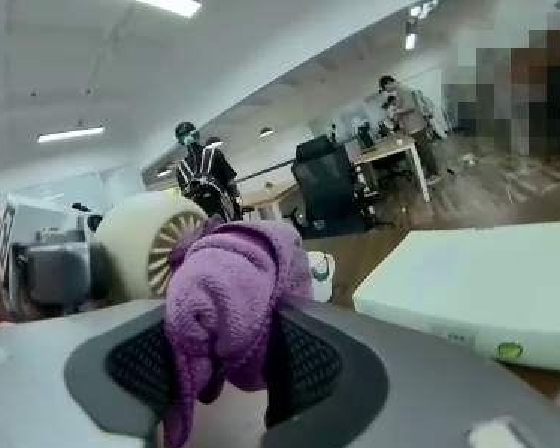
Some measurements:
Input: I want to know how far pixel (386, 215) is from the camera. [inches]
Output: Its depth is about 108.2 in.
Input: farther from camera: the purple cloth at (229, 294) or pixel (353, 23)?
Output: The farther one is pixel (353, 23).
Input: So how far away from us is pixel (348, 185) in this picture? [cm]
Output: Depth: 189.7 cm.
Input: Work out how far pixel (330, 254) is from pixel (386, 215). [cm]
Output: roughly 235.5 cm
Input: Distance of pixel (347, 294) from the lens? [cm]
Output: It's about 48.9 cm away.
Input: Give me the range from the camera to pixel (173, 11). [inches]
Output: Approximately 54.7 in.
